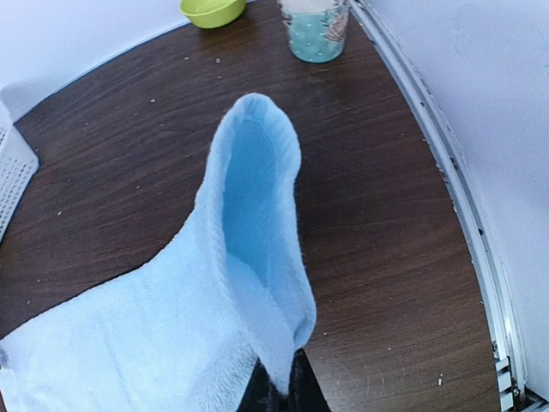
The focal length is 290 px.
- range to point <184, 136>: 35.2 centimetres
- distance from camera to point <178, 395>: 25.7 centimetres
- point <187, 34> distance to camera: 41.8 centimetres
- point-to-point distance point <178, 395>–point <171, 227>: 19.2 centimetres
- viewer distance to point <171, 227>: 31.9 centimetres
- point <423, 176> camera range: 28.9 centimetres
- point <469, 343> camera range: 23.1 centimetres
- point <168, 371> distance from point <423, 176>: 35.0 centimetres
